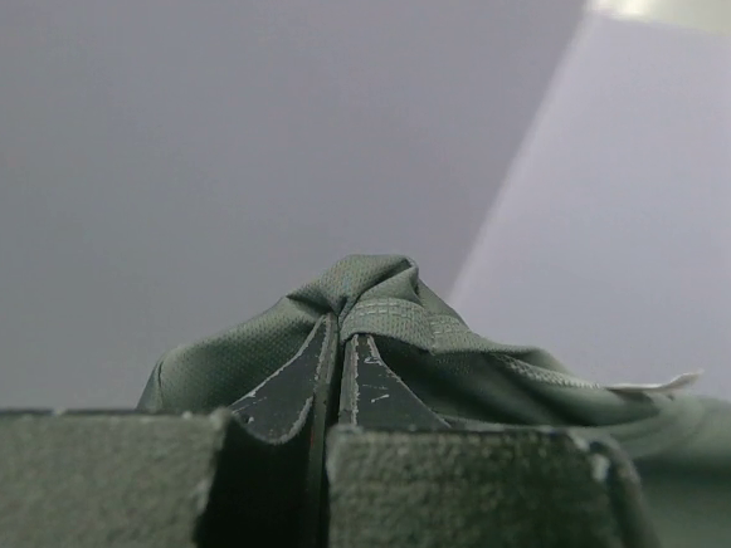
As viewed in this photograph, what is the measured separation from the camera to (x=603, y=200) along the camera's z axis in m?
0.796

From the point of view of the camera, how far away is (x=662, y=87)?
0.728m

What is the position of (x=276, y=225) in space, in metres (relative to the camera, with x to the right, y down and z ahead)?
(-0.129, -0.070, 0.712)

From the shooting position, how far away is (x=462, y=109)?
772mm

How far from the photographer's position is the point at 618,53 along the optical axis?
30.75 inches

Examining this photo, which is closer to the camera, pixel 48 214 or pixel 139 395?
pixel 48 214

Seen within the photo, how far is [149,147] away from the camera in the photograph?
22.23 inches

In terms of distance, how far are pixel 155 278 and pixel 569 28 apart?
75.0cm

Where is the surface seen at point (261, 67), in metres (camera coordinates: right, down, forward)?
(-0.124, -0.245, 0.580)

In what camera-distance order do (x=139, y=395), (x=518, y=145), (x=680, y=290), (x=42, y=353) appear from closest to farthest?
(x=42, y=353)
(x=680, y=290)
(x=139, y=395)
(x=518, y=145)

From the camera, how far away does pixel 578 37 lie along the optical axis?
32.10 inches

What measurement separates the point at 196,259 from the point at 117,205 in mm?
129

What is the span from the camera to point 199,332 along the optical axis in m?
0.747

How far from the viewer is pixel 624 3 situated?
0.777m

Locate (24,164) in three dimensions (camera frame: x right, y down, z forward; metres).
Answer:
(-0.357, -0.115, 0.511)

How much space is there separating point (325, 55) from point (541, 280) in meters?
0.537

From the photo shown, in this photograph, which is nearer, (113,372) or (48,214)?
(48,214)

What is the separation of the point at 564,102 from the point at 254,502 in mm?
940

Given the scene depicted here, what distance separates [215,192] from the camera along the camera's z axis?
2.093 ft

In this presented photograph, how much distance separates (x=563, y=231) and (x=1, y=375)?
862mm

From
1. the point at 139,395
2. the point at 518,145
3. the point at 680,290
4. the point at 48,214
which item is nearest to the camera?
the point at 48,214

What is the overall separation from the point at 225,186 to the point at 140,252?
0.450ft

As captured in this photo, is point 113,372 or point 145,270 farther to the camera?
point 113,372
